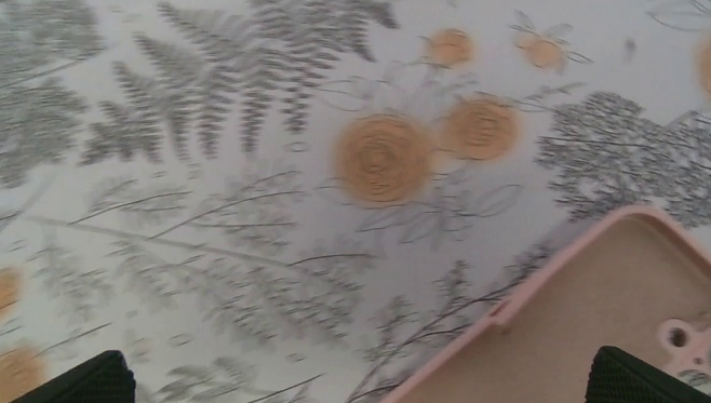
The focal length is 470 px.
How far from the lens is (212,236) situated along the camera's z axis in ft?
0.622

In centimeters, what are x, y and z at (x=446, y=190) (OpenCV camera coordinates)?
(3.5, -0.4, 18.0)

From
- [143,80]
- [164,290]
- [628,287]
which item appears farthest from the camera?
[143,80]

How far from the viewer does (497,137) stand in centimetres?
18.4

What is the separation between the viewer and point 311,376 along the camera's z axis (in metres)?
0.167

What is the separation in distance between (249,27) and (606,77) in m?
0.157

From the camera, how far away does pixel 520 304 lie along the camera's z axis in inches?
6.42

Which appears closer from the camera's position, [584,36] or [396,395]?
[396,395]

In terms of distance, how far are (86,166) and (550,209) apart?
0.199m

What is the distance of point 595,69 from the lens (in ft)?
0.611

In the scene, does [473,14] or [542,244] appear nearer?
[542,244]

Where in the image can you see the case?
(581, 372)

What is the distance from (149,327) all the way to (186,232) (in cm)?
4.0

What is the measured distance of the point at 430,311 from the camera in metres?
0.167

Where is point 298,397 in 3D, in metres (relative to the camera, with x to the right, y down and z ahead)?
(-0.020, 0.071, 0.165)

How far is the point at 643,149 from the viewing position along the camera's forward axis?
0.570ft

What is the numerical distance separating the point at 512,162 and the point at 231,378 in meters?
0.135

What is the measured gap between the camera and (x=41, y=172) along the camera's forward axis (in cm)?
21.2
